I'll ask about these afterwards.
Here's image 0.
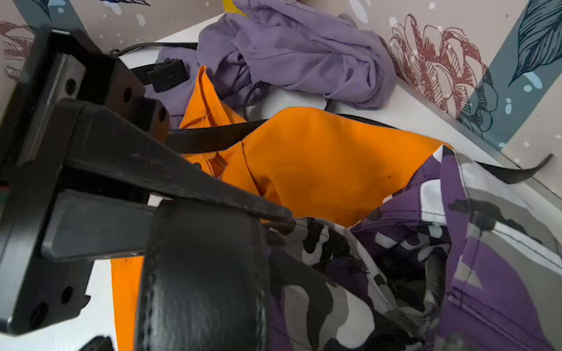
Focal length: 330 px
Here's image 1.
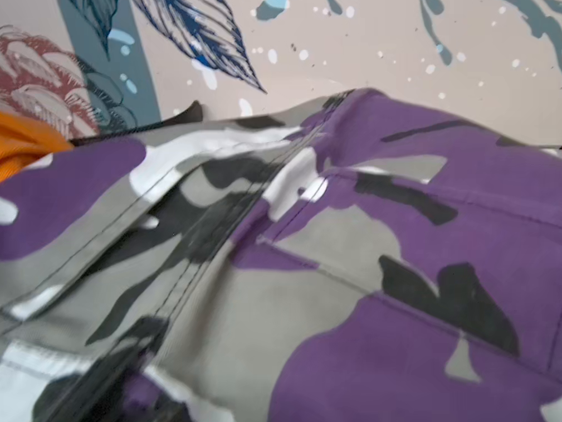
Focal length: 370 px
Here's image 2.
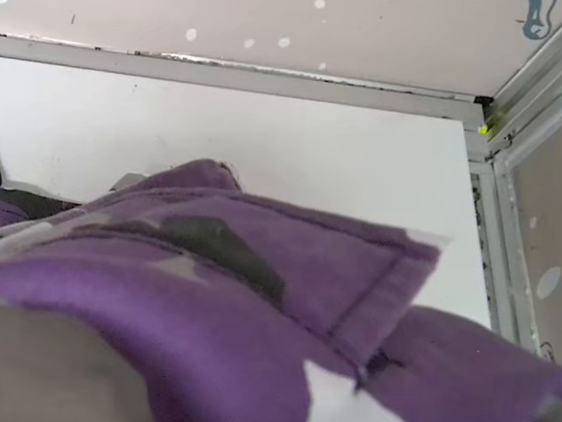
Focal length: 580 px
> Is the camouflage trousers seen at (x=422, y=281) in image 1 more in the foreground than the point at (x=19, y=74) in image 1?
yes
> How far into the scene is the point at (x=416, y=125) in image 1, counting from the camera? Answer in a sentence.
Relative to the camera, the point at (x=416, y=125) in image 1 sits at a depth of 8.9in.
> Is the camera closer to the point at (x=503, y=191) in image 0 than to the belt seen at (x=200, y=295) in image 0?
no
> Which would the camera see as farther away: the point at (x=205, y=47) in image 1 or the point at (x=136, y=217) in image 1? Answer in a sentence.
Comparing how far the point at (x=205, y=47) in image 1 and the point at (x=136, y=217) in image 1 are from the camera, the farther is the point at (x=205, y=47) in image 1.
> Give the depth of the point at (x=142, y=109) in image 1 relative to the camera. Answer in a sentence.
Measured from the camera, the point at (x=142, y=109) in image 1 is 21.8in away.
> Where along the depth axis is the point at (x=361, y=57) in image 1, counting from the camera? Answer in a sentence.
Measured from the camera, the point at (x=361, y=57) in image 1 is 17.8in away.
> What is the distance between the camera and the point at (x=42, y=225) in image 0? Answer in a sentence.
The point at (x=42, y=225) in image 0 sits 4.1in from the camera.
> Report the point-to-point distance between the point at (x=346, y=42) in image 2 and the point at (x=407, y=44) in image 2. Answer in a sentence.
The direct distance between the point at (x=346, y=42) in image 2 and the point at (x=407, y=44) in image 2 works out to 1.9in.
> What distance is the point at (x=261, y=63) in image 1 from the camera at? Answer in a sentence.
Seen from the camera, the point at (x=261, y=63) in image 1 lies at a depth of 19.2in.
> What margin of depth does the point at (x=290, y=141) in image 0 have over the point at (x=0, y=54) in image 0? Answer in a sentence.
The depth offset of the point at (x=290, y=141) in image 0 relative to the point at (x=0, y=54) in image 0 is 13.4in.
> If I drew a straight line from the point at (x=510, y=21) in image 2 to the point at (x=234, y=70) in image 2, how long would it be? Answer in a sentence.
In the real scene, the point at (x=510, y=21) in image 2 and the point at (x=234, y=70) in image 2 are separated by 8.4in, point to point.
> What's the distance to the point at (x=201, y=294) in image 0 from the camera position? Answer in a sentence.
Seen from the camera, the point at (x=201, y=294) in image 0 lies at a depth of 3.6in.
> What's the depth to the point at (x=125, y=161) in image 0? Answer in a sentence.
The depth of the point at (x=125, y=161) in image 0 is 4.4in.
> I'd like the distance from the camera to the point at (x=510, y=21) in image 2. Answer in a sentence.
The camera sees the point at (x=510, y=21) in image 2 at a depth of 21.9in.
